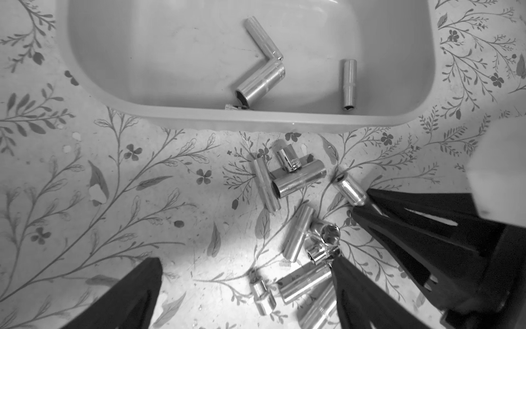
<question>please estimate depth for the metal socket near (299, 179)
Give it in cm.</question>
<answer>approx. 16cm</answer>
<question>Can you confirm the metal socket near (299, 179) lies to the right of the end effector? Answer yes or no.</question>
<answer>yes</answer>
